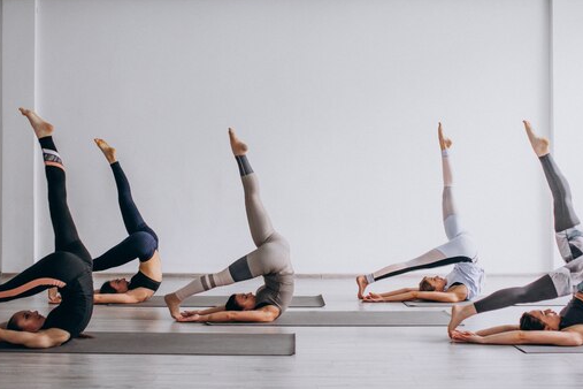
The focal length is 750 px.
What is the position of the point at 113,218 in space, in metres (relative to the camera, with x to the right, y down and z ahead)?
(-1.97, 0.26, 8.27)

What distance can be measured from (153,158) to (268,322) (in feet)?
12.6

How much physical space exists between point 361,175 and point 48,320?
479cm

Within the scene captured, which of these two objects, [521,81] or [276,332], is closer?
[276,332]

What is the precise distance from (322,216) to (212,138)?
4.90ft

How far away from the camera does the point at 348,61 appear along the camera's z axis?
27.4 ft

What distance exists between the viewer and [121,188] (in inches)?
245

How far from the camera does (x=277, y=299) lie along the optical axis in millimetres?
5022

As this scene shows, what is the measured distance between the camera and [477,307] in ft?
13.8

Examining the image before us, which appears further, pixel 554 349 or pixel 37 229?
pixel 37 229

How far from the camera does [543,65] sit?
327 inches

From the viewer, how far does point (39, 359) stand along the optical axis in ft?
12.1

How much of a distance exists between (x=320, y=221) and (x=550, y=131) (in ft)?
8.75

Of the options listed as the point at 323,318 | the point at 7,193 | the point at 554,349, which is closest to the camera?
the point at 554,349

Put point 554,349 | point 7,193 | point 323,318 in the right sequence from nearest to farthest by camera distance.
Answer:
point 554,349, point 323,318, point 7,193

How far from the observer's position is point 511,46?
27.3 ft

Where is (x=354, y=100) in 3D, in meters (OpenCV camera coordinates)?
(0.69, -1.03, 8.33)

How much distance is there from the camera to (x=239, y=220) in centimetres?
828

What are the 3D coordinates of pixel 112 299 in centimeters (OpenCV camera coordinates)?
(-140, 82, 586)

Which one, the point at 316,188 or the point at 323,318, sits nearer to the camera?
the point at 323,318

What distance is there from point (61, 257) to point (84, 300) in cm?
28

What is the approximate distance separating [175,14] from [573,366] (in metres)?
6.13

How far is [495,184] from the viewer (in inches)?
325
